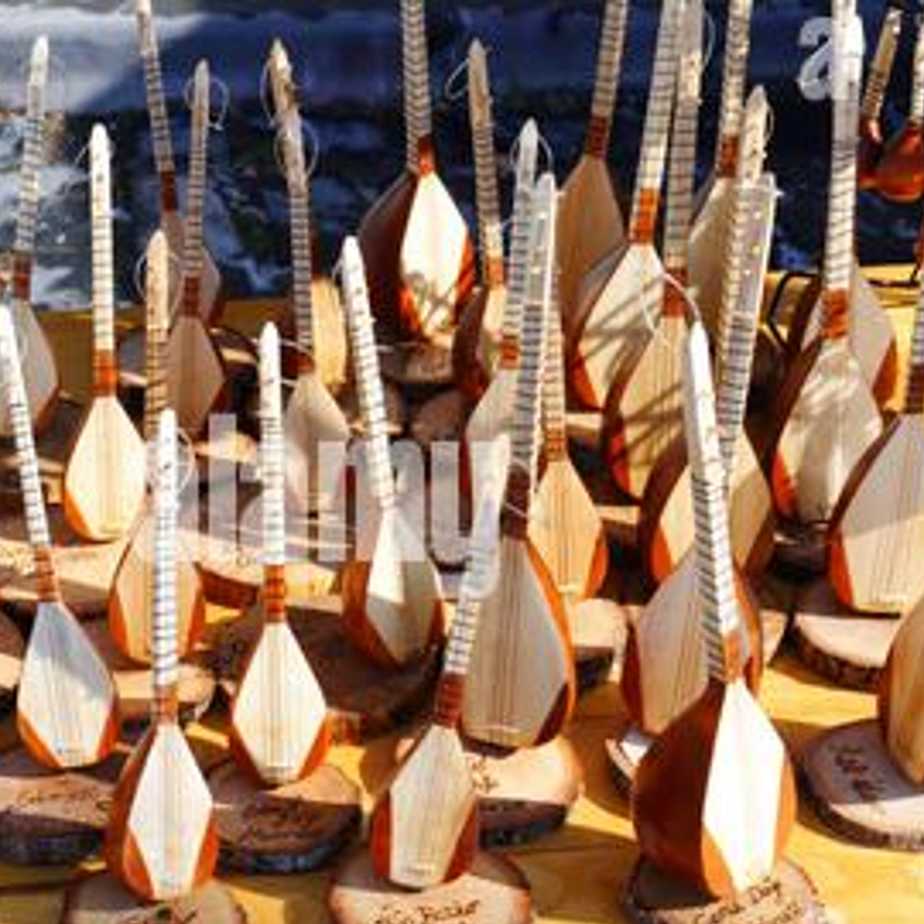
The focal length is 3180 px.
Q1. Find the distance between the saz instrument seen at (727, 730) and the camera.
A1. 53.5 in

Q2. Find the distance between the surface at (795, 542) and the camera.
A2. 64.0 in

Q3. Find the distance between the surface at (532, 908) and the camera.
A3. 54.6 in

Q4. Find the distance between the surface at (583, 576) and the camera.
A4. 61.7 in

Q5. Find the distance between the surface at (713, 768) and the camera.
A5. 53.5 in

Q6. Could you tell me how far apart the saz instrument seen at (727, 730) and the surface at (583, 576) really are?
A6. 8.7 in

